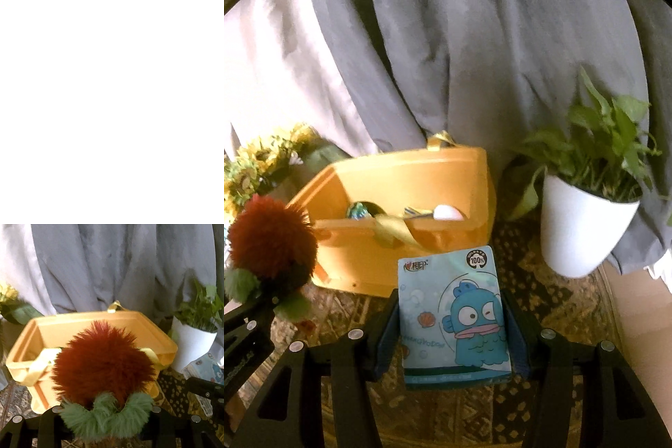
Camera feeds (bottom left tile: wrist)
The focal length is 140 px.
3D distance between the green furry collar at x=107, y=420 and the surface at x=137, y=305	34.0 centimetres
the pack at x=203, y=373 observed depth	12.8 centimetres
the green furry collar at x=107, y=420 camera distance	6.9 centimetres
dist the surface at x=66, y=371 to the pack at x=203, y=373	14.4 centimetres
